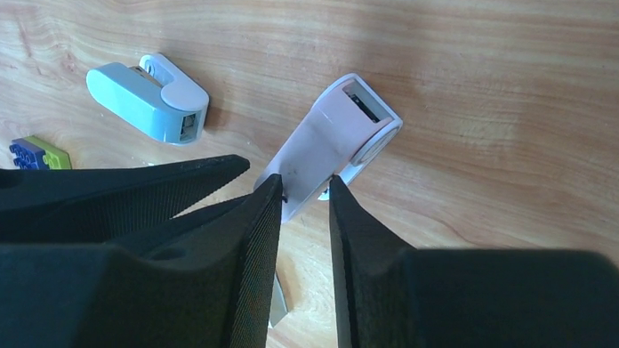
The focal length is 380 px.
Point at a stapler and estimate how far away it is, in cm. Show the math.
Location: (148, 92)
Endpoints: (108, 64), (202, 127)
Size in the image = sqrt((202 - 108)^2 + (127 - 64)^2) = 113 px
Real size ≈ 6.2 cm
Distance = focal length * real size / size in the image = 380 * 6.2 / 113 = 20.8 cm
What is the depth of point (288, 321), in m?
0.240
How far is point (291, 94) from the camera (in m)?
0.185
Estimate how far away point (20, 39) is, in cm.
37.5
